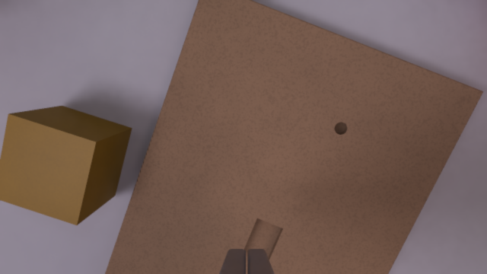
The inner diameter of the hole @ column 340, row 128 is 0.006 meters.
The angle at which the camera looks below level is 79 degrees.
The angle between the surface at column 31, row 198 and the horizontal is 0 degrees.
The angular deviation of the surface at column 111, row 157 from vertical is 0 degrees.
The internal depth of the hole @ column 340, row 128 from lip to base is 0.004 meters.
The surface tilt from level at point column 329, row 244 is 0 degrees.
